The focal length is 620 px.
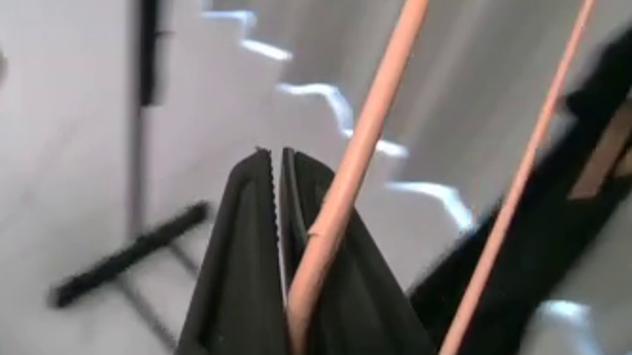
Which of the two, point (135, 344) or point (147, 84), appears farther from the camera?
point (135, 344)

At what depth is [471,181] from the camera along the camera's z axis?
1431 mm

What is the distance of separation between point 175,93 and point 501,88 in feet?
2.638

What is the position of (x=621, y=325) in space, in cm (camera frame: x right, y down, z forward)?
(61.5, 30.2, 134.2)

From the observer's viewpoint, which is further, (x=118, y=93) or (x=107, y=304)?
(x=118, y=93)

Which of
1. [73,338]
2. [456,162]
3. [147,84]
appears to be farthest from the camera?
[456,162]

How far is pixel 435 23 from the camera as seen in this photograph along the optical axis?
1.292m

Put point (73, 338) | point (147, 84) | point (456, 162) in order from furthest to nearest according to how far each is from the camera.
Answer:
point (456, 162), point (73, 338), point (147, 84)

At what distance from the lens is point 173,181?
4.693 feet

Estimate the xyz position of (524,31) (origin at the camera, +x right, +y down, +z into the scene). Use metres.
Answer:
(0.370, -0.263, 1.171)

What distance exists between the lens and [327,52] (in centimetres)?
157.8

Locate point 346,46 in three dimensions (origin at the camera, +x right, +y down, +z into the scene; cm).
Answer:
(7.1, -32.3, 154.9)

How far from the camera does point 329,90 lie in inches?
66.40

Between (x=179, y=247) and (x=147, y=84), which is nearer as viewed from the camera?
(x=147, y=84)

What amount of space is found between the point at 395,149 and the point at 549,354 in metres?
0.561

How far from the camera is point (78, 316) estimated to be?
3.849ft

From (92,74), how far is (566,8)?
111.3 cm

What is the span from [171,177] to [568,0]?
881 millimetres

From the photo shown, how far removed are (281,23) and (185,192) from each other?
1.793ft

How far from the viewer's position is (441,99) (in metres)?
1.375

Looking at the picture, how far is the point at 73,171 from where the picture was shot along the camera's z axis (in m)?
1.380

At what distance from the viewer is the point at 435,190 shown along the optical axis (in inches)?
60.74

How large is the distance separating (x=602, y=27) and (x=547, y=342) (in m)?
0.693
